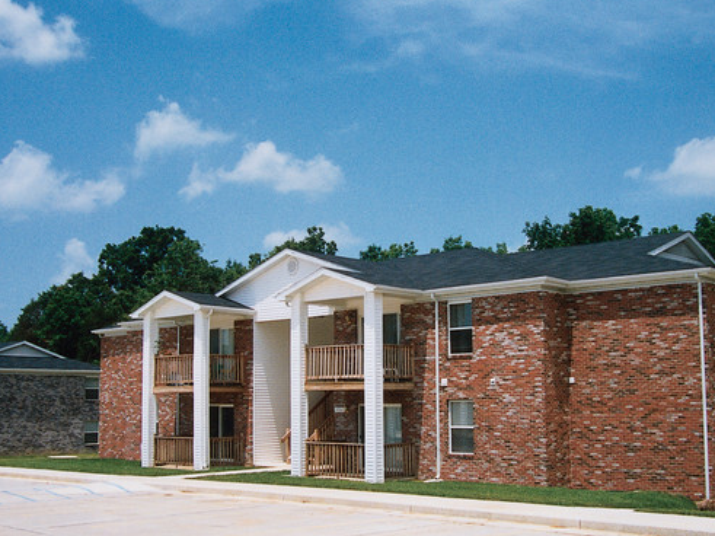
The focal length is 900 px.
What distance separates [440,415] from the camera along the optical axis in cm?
2567

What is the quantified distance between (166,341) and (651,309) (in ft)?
63.0

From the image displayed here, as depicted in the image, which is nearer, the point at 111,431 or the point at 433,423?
the point at 433,423

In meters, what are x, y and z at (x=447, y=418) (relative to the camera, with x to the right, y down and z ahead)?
(2.57, 4.29, 25.59)

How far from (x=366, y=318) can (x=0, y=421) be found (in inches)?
1091

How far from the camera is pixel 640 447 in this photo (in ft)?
74.3

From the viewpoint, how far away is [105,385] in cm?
3935

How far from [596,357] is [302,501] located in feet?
28.3

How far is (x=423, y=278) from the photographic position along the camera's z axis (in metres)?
27.5

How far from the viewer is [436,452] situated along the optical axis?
25.7m

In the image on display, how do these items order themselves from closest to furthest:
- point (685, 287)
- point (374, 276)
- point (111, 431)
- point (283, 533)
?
point (283, 533) → point (685, 287) → point (374, 276) → point (111, 431)

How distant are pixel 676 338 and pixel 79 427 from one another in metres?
34.8

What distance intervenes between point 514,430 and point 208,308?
11541 mm

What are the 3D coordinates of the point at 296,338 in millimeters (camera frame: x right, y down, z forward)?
(-1890, 2185, 27895)

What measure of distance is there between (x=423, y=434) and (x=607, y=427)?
17.7 feet

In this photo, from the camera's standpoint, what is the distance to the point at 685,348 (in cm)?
2218

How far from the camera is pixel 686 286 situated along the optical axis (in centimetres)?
2236

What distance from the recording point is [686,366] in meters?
22.2

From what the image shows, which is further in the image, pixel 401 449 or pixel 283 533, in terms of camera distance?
pixel 401 449

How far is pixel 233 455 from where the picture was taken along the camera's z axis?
32033 mm

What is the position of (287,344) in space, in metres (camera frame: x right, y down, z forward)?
(-2.51, 2.75, 32.39)

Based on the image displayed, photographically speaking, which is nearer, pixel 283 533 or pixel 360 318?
pixel 283 533

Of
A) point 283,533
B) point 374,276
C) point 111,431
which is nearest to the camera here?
point 283,533
